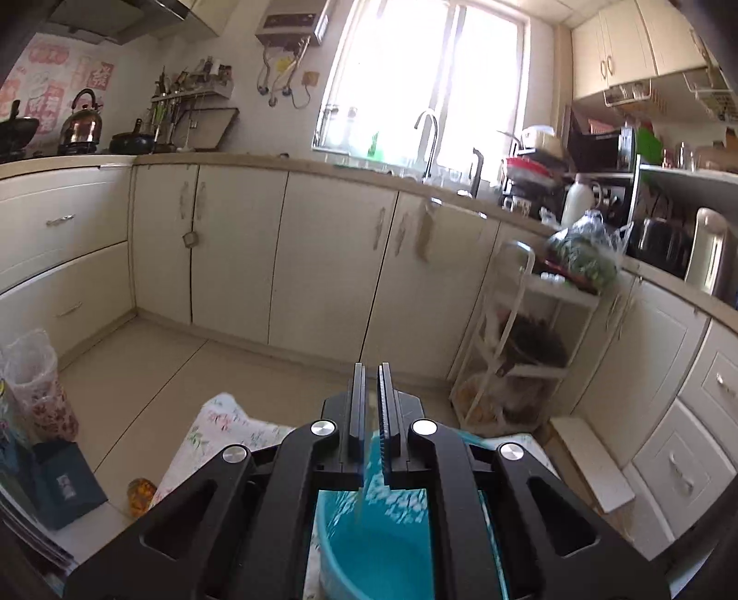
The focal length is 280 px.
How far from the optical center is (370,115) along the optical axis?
4.239 ft

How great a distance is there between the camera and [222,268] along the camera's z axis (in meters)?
0.97

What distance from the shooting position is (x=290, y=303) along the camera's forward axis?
40.07 inches

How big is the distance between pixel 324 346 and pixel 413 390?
0.41m

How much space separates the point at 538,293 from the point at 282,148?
1.38 metres

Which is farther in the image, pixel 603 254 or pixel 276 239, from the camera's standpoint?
pixel 276 239

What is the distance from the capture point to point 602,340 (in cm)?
69.4

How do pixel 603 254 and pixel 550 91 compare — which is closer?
pixel 603 254

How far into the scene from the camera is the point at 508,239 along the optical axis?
905mm

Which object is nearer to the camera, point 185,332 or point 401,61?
point 185,332

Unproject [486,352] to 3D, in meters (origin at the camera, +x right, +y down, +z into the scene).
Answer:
(0.392, 0.173, 0.864)

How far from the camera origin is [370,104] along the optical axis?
127.2 centimetres

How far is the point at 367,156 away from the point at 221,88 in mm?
938

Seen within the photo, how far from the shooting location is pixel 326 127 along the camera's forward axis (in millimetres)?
1317

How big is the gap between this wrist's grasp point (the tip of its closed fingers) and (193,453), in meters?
0.26

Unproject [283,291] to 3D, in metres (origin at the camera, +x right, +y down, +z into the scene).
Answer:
(-0.303, -0.031, 1.001)

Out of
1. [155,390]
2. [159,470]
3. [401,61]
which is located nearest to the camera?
[159,470]

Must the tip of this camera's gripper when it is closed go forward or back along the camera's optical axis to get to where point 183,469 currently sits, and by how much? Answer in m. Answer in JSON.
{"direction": "forward", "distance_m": 0.082}

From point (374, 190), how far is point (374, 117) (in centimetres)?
75.2

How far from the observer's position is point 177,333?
1074mm

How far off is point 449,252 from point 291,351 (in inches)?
27.64

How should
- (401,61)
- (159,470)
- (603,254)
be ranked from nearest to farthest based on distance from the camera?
1. (159,470)
2. (603,254)
3. (401,61)

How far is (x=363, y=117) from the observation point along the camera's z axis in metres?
1.29

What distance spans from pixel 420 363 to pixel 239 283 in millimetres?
765

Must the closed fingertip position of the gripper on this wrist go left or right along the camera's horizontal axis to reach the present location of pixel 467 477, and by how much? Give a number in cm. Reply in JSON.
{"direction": "right", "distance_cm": 2.3}

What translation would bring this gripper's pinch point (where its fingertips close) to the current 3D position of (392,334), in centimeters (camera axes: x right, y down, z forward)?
(9.5, 9.3, 91.7)

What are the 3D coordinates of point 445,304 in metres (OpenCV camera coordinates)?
(0.281, 0.016, 0.998)
